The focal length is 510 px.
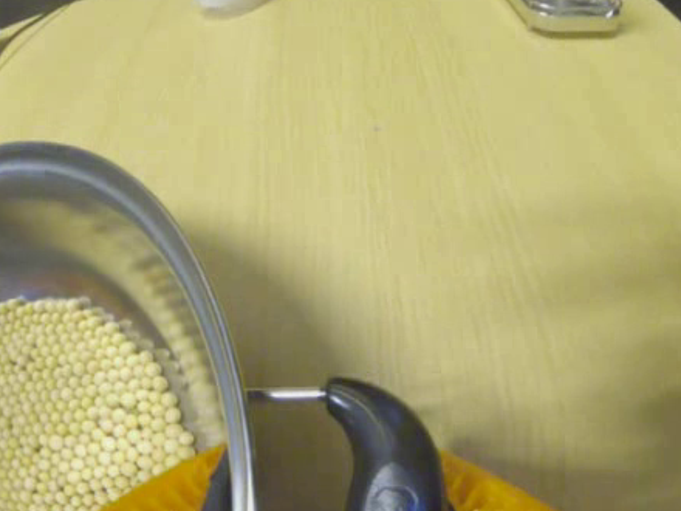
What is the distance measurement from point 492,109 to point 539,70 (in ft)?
0.186

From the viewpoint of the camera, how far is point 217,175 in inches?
10.49

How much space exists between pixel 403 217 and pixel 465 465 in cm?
13.9

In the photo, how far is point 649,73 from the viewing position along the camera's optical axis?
0.270 m

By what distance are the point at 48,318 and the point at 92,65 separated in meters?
0.286

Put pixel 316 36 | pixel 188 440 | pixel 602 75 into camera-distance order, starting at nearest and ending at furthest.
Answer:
pixel 188 440 → pixel 602 75 → pixel 316 36

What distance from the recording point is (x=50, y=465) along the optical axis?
6.60 inches

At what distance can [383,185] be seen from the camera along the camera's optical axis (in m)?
0.246

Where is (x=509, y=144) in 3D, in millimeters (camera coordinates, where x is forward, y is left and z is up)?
(250, -91, 67)

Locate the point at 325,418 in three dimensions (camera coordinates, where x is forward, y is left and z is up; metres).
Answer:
(0.184, 0.005, -0.072)

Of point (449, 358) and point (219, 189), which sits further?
point (219, 189)

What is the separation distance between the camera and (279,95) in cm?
29.8

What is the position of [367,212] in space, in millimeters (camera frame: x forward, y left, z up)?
(238, -13, 23)

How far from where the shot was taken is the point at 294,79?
305 mm

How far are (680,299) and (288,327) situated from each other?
0.584ft

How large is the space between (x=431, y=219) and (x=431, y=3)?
0.764 ft

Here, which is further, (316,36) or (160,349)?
(316,36)

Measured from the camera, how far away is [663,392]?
0.168m

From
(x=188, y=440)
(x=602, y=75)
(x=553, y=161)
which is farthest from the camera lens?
(x=602, y=75)

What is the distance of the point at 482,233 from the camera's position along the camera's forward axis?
0.223 m

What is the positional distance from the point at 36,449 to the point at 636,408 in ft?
0.829

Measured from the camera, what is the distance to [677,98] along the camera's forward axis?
0.254m

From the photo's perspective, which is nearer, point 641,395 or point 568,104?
point 641,395
